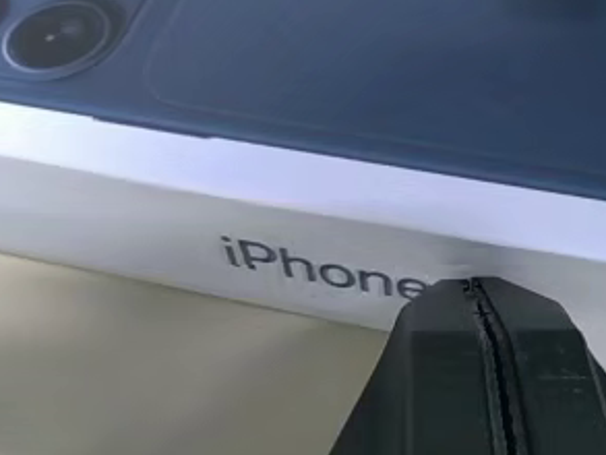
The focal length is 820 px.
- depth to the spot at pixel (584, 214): 9 cm
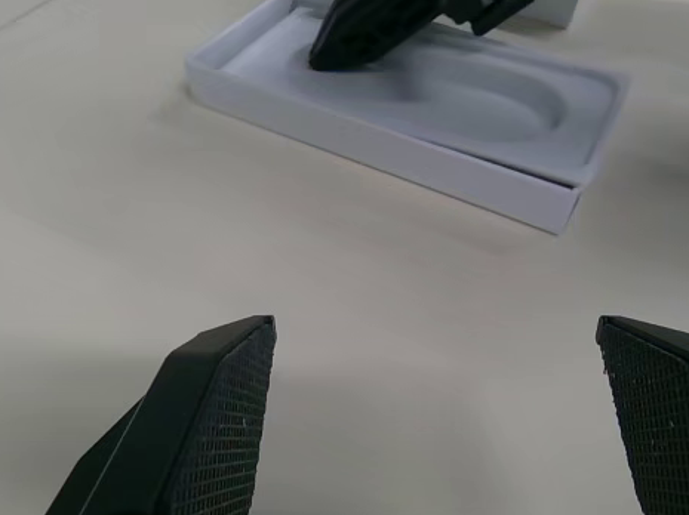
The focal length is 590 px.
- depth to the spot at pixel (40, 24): 29 cm
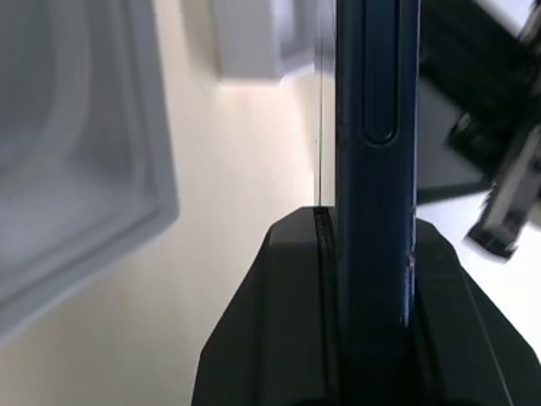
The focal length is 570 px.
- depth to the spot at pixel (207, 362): 6 cm
